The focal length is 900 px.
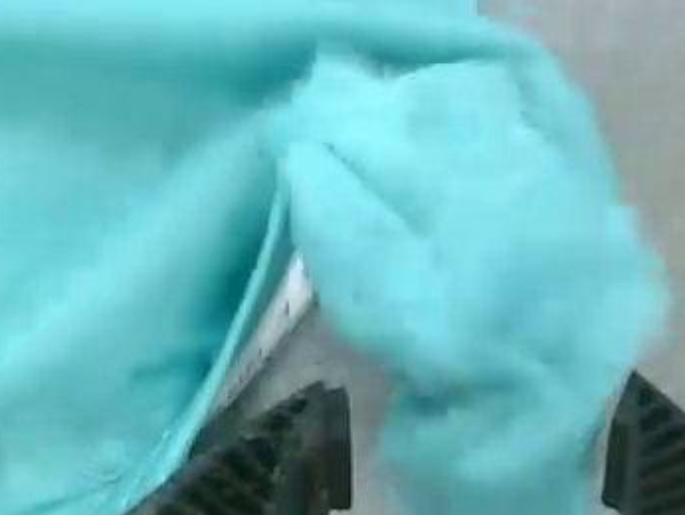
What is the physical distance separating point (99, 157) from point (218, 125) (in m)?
0.026

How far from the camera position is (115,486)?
0.208 meters

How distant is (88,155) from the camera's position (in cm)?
19.9

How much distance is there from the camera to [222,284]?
20.6cm

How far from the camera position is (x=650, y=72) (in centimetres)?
24.6

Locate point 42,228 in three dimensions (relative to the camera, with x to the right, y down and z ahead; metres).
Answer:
(-0.065, -0.006, 0.201)

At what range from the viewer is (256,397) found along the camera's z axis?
0.217 meters

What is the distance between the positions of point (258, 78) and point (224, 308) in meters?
0.052

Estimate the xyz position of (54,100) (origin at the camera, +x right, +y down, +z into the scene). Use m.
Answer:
(-0.060, -0.033, 0.196)

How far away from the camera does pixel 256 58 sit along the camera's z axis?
0.197 meters

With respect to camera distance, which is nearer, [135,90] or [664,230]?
[135,90]

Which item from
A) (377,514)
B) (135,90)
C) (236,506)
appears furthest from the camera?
(377,514)

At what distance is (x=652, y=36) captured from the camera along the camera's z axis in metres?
0.246

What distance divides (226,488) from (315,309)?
11.3 centimetres

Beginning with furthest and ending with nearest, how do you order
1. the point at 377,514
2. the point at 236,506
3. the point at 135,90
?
the point at 377,514 > the point at 135,90 > the point at 236,506

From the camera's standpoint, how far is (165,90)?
19.8cm

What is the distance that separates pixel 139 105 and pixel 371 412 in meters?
0.092

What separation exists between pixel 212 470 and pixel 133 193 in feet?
0.335

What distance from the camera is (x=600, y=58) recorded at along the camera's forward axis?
24.2cm

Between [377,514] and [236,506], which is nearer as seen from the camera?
[236,506]

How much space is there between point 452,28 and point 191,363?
95mm

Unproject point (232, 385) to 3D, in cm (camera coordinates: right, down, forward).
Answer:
(-2.5, 2.9, 20.8)
